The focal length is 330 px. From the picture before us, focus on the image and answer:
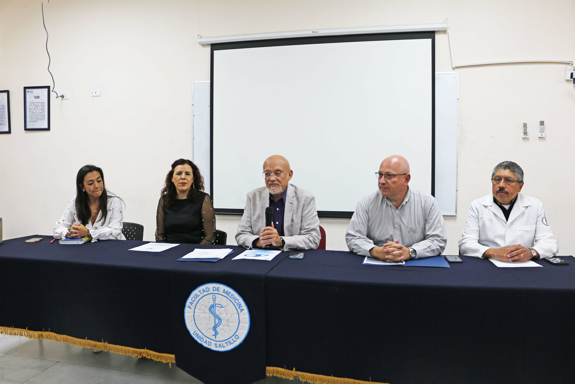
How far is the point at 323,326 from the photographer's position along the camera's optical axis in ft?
4.92

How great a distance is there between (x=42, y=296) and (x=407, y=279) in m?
1.94

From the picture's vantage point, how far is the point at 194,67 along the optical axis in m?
3.71

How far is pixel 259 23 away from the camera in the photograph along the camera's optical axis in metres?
3.54

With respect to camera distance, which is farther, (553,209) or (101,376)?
(553,209)

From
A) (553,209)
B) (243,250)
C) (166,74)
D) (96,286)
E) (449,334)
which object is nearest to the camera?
(449,334)

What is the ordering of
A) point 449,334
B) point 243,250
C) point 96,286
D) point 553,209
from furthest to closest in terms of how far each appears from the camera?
point 553,209 → point 243,250 → point 96,286 → point 449,334

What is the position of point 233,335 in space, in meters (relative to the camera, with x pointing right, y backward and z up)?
(-0.25, -1.56, -0.67)

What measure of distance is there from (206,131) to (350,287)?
109 inches

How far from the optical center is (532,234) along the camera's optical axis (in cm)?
211

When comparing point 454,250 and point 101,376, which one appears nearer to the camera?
point 101,376

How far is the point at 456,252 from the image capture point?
3381 millimetres

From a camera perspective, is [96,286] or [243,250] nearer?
[96,286]

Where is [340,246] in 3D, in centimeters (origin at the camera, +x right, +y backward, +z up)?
(56, -353, -58)

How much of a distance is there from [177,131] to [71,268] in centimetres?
227

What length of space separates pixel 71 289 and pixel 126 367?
0.63 metres

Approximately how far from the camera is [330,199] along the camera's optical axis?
11.4ft

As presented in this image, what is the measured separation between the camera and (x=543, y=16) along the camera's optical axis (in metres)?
3.07

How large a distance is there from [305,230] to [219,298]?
914mm

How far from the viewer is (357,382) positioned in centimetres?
148

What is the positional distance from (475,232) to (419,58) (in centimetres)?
187

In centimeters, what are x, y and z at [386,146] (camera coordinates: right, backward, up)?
(99, -334, 46)

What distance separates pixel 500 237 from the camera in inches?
85.3
